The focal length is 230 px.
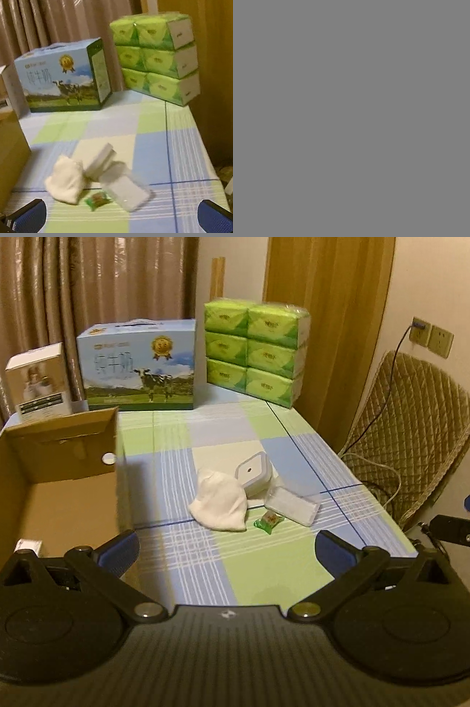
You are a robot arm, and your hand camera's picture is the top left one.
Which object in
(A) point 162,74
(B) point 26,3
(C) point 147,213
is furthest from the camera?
(B) point 26,3

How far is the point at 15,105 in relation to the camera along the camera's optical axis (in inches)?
29.90

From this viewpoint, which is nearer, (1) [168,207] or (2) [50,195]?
(1) [168,207]

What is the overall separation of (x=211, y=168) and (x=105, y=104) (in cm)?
41.6

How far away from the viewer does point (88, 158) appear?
51.9 centimetres

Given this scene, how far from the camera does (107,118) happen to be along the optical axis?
664mm

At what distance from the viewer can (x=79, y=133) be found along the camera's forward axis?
62.0 centimetres

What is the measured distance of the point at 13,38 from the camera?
152.9 centimetres

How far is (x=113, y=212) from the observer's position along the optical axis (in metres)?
0.37

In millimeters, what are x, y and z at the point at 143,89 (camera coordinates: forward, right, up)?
(754, 87, 88)

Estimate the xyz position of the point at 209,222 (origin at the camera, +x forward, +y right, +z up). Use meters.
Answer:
(0.102, 0.048, -0.053)

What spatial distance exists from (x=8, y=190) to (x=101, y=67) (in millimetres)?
451

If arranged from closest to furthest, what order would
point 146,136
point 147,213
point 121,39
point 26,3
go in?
point 147,213 → point 146,136 → point 121,39 → point 26,3

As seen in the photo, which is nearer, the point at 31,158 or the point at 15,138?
the point at 15,138

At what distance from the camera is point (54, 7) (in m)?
1.43

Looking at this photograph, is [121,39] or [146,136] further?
[121,39]

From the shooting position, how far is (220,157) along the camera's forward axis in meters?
0.92

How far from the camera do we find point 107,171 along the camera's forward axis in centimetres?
46.3

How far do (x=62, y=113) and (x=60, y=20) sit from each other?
100.0 centimetres

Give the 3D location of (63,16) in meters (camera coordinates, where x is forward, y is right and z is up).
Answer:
(1.475, -0.364, 0.695)

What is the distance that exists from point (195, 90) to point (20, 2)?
1353mm

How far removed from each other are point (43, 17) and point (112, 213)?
148.0 centimetres

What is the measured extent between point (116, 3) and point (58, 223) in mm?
1418
